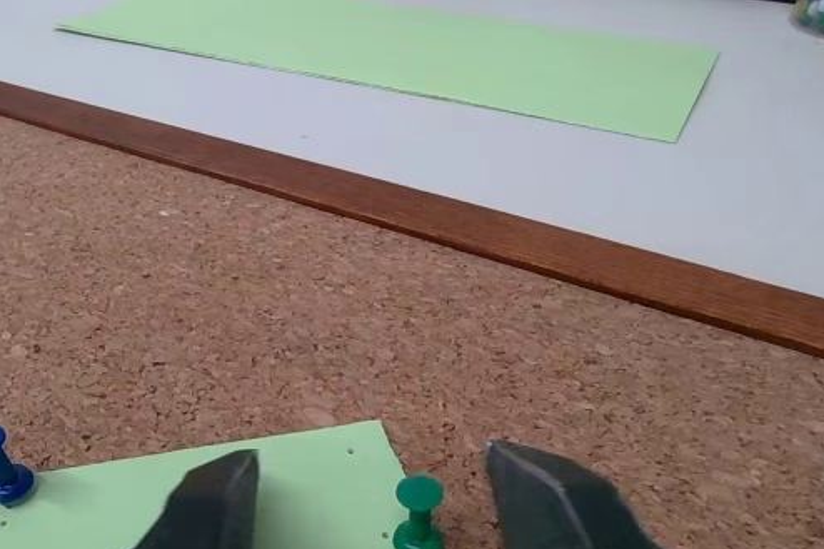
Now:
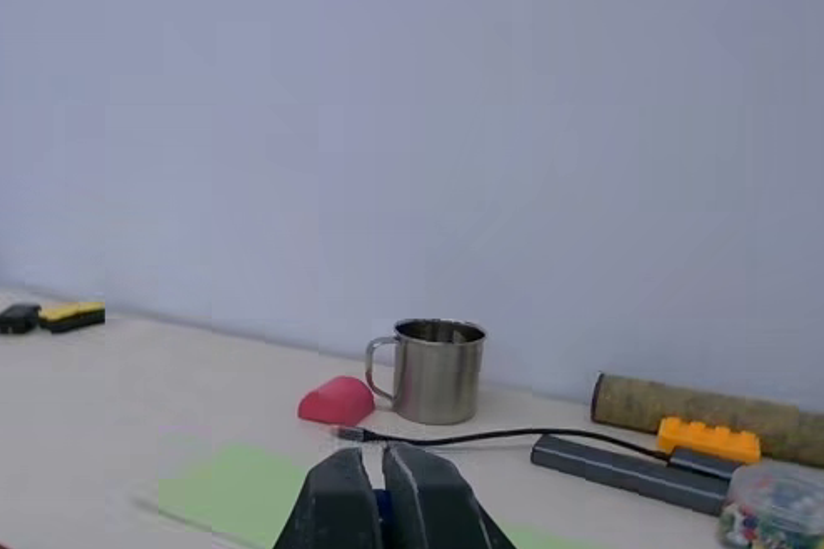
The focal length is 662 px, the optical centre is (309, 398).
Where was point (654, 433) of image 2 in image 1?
out of view
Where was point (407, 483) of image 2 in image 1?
on the gripper
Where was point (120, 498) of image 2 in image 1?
[38, 26]
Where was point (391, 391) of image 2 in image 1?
out of view
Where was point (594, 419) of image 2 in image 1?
out of view
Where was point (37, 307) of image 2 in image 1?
out of view
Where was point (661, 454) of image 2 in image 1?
out of view
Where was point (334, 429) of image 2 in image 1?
out of view
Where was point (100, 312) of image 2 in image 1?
out of view
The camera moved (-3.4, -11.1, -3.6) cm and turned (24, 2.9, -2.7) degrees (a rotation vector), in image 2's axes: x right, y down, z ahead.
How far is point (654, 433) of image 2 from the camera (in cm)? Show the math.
Same point in image 1: out of view, so can't triangulate
Depth by eye ≈ 52.9 cm
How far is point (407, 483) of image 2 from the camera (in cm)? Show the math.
Same point in image 1: it moves with the camera, so can't triangulate
Depth by eye ≈ 8.0 cm
